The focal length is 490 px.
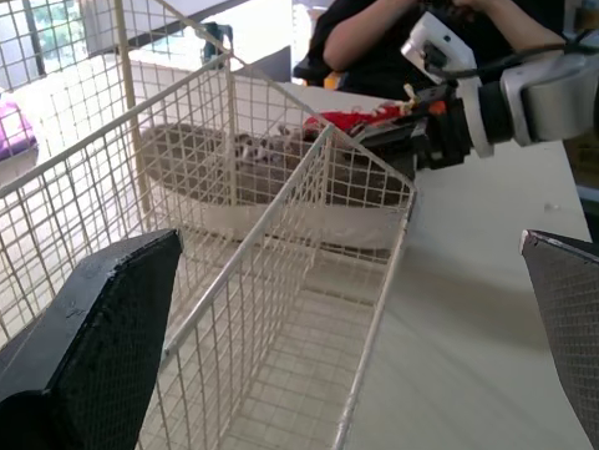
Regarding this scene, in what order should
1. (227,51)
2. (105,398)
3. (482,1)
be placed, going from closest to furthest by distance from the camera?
(105,398) → (227,51) → (482,1)

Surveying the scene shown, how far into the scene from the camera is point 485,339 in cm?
37.4

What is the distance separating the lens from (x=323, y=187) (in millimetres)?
367

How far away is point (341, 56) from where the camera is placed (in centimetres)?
111.4

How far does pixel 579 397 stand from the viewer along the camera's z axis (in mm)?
81

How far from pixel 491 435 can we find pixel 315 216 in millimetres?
193

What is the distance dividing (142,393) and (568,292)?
7.3 cm

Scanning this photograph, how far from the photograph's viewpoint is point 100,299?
69 mm

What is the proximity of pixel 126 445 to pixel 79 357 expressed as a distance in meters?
0.021

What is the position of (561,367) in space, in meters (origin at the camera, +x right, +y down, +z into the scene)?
(0.047, 0.025, 0.087)

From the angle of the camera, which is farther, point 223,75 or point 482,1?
point 482,1

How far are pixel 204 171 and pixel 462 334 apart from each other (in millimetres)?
241

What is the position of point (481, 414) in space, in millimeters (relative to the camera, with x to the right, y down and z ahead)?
(120, 124, 323)

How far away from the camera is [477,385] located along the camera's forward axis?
0.341 metres

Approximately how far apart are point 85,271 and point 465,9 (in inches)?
44.84

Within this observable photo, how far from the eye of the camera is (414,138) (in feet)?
1.269

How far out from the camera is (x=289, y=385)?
0.339 meters

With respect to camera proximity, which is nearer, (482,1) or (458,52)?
(458,52)

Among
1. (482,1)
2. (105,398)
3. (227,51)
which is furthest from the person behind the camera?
(482,1)

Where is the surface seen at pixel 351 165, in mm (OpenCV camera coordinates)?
(37, -43, 344)

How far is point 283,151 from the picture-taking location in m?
0.372

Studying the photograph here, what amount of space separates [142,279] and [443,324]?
1.127ft

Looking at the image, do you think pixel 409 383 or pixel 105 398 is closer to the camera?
pixel 105 398
